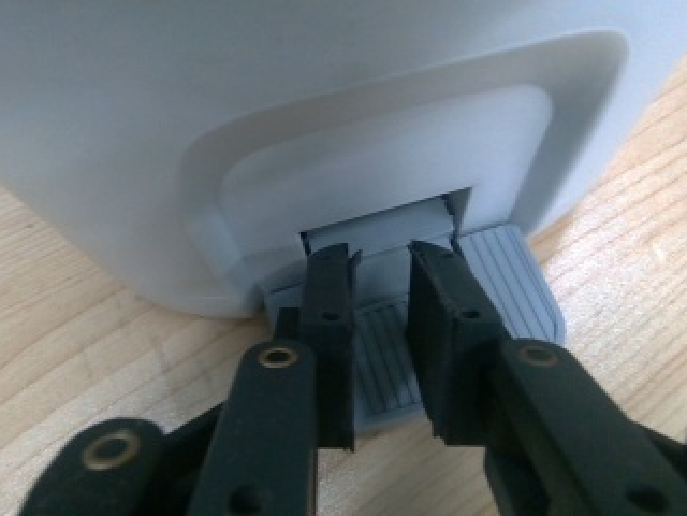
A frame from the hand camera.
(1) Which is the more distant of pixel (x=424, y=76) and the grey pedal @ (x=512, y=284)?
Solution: The farther one is the grey pedal @ (x=512, y=284).
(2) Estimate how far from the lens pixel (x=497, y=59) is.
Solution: About 7.0 centimetres.
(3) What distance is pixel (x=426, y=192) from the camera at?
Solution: Pixel (x=426, y=192) sits about 10.2 centimetres away.
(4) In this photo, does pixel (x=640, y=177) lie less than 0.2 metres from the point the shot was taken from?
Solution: yes
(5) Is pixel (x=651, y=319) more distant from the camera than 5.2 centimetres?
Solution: yes
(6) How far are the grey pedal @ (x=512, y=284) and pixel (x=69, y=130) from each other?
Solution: Close to 8.5 centimetres.
